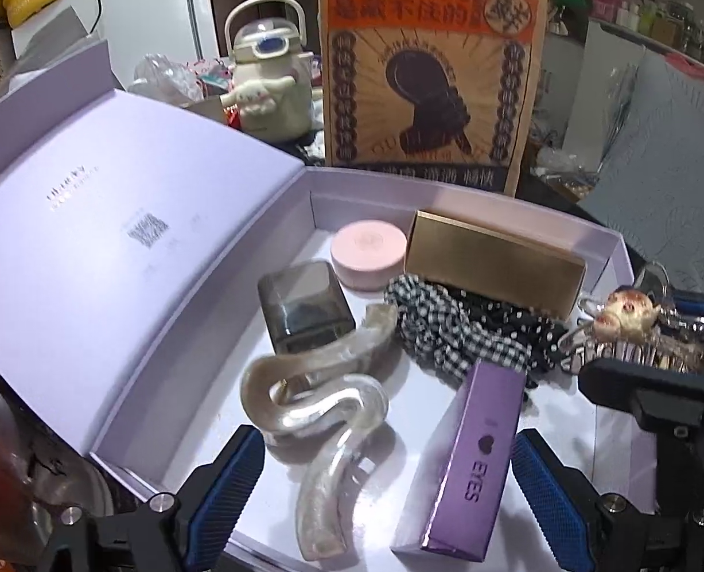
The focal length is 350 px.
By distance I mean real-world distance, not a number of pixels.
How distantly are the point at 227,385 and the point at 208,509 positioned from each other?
125mm

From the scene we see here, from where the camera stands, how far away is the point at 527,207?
7.79 inches

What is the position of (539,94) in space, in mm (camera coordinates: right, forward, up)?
(1075, 1679, 1204)

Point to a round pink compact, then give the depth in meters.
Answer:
(368, 253), 0.220 meters

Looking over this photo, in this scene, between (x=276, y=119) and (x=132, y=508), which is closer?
(x=132, y=508)

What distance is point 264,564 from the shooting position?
8.8cm

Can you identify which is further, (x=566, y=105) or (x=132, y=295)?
(x=566, y=105)

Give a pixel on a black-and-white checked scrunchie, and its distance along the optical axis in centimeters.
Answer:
[444,329], 16.8 centimeters

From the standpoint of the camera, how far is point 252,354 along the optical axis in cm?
20.0

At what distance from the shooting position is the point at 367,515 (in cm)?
13.4

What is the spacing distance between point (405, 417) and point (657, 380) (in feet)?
0.400

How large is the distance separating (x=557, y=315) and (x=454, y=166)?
0.137 meters

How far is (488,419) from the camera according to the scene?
0.073 metres

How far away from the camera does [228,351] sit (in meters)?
0.199

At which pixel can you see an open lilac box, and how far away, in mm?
(605, 244), 183 mm

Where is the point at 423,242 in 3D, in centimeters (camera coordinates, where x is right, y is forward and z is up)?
(3.9, 19.1, 2.4)

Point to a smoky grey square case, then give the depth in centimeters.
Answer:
(302, 306), 17.6 centimeters

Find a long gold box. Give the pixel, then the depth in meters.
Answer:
(494, 260), 0.179 meters

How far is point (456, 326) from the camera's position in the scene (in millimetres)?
167

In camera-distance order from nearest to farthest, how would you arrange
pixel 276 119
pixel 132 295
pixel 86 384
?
pixel 86 384 < pixel 132 295 < pixel 276 119

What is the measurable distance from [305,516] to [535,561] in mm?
108

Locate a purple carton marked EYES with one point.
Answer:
(463,466)

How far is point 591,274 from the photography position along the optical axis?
0.658 ft
